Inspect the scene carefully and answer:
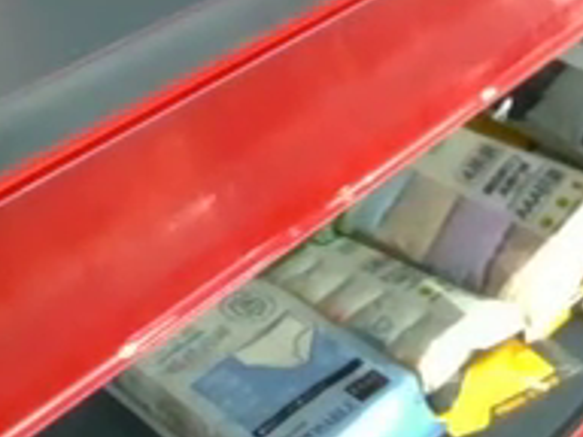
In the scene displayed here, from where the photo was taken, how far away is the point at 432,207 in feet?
2.464

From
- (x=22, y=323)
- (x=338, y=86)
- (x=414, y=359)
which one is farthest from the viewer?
(x=414, y=359)

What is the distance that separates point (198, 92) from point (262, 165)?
2.2cm

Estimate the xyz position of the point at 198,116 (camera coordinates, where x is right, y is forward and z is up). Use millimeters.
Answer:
(-18, 190, 19)

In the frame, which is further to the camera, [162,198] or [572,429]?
[572,429]

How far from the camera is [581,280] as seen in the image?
72.1cm

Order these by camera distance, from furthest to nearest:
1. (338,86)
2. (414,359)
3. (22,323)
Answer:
(414,359) → (338,86) → (22,323)

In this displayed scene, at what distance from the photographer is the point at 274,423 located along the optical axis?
602 millimetres

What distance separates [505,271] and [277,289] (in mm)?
158

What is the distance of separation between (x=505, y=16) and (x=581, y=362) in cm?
49.8

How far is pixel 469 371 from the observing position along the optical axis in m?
0.672

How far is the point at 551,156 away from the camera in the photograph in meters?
0.779

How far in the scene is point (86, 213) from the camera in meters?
0.174

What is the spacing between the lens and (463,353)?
0.667 meters

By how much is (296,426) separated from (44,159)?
17.90 inches

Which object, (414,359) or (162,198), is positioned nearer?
(162,198)

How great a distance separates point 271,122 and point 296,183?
1.4 centimetres

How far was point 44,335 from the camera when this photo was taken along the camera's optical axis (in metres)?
0.170

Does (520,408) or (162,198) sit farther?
(520,408)

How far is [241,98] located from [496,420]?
520 millimetres

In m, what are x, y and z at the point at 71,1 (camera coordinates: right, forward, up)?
(-0.044, 0.198, 0.043)

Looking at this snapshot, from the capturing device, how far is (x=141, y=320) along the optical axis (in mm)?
184

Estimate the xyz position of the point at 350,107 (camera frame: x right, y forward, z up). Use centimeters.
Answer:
(1.2, 22.0, 2.4)
